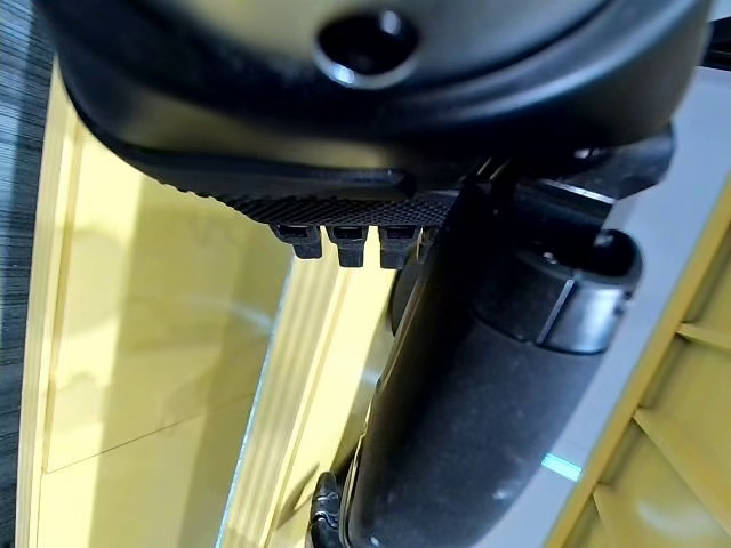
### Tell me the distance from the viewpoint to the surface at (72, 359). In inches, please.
19.4

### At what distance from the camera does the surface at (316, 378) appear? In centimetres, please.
35.3

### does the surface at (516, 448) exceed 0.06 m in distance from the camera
yep

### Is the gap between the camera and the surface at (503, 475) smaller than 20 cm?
yep

